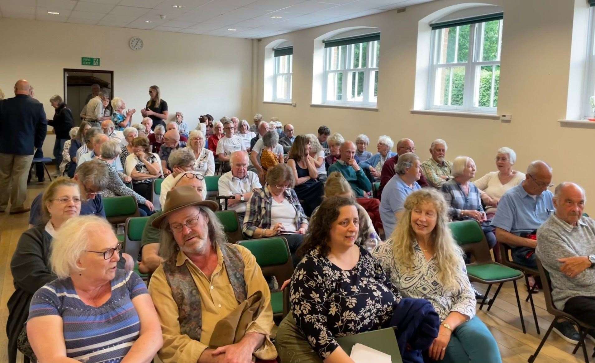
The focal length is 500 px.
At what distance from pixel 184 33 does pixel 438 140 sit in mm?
9222

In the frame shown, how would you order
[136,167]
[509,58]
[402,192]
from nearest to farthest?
[402,192], [136,167], [509,58]

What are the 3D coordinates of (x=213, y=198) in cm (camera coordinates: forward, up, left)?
(522, -18, 88)

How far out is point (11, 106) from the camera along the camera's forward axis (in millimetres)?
6770

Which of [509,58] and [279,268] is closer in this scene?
[279,268]

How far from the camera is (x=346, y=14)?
931 centimetres

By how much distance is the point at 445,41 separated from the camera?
27.0 ft

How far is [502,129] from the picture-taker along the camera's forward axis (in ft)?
22.8

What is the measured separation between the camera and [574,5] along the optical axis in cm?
587

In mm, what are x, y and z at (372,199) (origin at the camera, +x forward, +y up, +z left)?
(4855, -177, -736)

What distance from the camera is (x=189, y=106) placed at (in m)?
13.3

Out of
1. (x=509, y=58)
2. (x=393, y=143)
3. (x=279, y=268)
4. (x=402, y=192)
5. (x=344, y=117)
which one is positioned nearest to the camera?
(x=279, y=268)

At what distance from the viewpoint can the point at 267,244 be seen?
10.2ft

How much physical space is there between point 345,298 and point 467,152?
19.1 ft

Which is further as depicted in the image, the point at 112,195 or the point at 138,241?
the point at 112,195

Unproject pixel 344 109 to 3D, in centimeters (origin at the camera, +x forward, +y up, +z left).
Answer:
(1040, 151, -99)

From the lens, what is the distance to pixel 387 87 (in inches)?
359

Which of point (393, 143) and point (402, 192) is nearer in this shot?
point (402, 192)

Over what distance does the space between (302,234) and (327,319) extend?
66.2 inches

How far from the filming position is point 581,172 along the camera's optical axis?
19.5ft

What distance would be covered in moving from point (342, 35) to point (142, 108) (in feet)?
17.8

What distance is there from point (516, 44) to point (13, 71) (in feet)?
34.3

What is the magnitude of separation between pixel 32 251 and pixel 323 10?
301 inches
